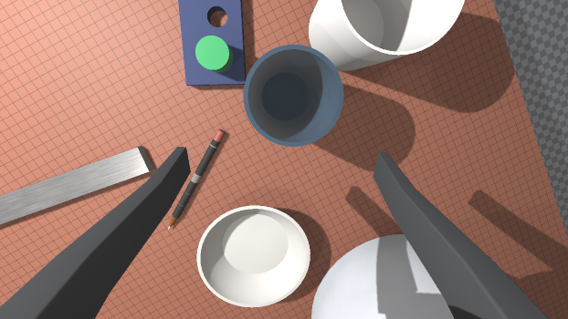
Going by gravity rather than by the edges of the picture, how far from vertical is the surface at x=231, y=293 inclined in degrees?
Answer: around 30°
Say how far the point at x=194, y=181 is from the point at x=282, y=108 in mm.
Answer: around 118 mm
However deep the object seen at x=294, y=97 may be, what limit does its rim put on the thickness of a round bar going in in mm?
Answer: around 61 mm
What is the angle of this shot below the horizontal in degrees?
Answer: around 76°
